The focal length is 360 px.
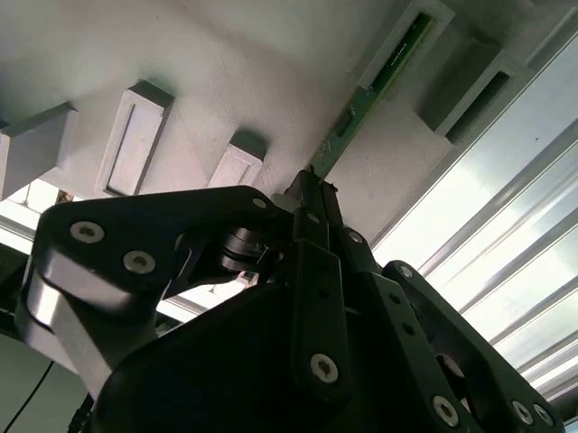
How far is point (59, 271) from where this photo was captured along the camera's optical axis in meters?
0.069

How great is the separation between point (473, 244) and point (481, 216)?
0.061 feet

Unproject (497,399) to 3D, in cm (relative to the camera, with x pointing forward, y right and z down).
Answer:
(8.3, 4.9, 4.4)

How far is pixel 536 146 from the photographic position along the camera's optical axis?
169 mm

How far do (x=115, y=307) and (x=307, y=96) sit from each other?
0.389 ft

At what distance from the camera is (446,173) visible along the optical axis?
0.178 meters

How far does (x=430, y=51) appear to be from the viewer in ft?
0.471

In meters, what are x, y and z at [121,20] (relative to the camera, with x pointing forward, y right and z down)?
(0.142, -0.067, -0.078)

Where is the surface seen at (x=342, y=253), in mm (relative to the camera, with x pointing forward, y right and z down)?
(122, 19, 13)

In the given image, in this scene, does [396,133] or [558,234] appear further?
[558,234]

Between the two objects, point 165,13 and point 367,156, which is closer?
point 165,13

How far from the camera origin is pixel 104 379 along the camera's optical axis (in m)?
0.064

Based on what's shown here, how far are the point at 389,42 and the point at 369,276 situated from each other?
80mm

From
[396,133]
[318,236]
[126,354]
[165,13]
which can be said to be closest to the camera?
[126,354]

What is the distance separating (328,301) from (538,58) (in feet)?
0.473

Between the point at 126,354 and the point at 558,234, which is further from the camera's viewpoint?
the point at 558,234

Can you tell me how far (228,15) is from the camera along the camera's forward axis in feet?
0.459

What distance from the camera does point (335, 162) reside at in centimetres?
15.4

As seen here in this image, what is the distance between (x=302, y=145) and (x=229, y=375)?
0.398 feet

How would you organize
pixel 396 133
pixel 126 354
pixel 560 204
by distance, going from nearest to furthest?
pixel 126 354, pixel 396 133, pixel 560 204

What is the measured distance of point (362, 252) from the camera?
124mm

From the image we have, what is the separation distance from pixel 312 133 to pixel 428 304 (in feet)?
0.294

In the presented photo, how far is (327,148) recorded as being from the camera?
0.527ft
